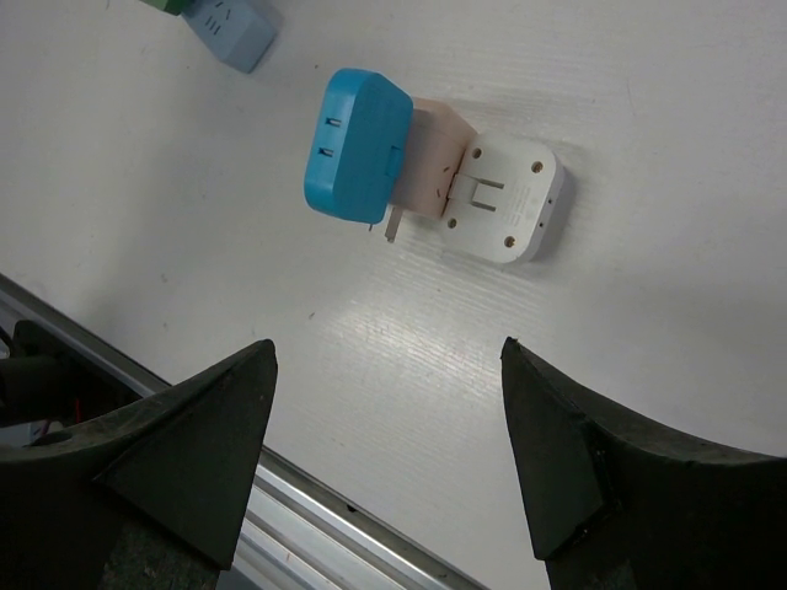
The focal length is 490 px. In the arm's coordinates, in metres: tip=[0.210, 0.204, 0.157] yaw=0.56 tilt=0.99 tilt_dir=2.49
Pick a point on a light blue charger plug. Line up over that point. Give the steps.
Light blue charger plug: at (357, 159)
Where the gripper would land: (520, 330)
Error right in the image ≈ -0.042 m
Error up in the image ≈ 0.078 m
Image right, in the arm's axes = (cos(yaw), sin(yaw)) = (cos(0.56), sin(0.56)) = (0.847, 0.531)
Image up, in the arm's axes = (-sin(yaw), cos(yaw)) = (-0.531, 0.847)
Move = error right × image right + error up × image up = -0.042 × (0.847, 0.531) + 0.078 × (-0.531, 0.847) = (-0.077, 0.044) m
New position = tip + move = (0.210, 0.204) + (-0.077, 0.044) = (0.133, 0.248) m
Distance to move = √((-0.077)² + 0.044²) = 0.089 m
Lined up to begin with (within 0.02 m)? 0.089 ≥ 0.02, so no
